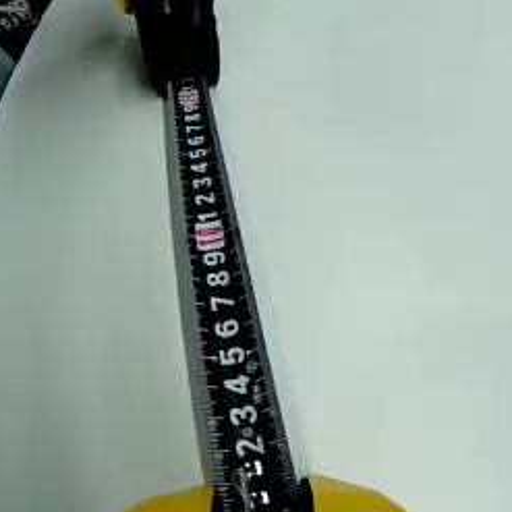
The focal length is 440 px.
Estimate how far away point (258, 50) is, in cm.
26.7
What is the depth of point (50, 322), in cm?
16.5
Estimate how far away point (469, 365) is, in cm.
14.4
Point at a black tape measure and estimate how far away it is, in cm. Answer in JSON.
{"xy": [237, 403], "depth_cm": 13.2}
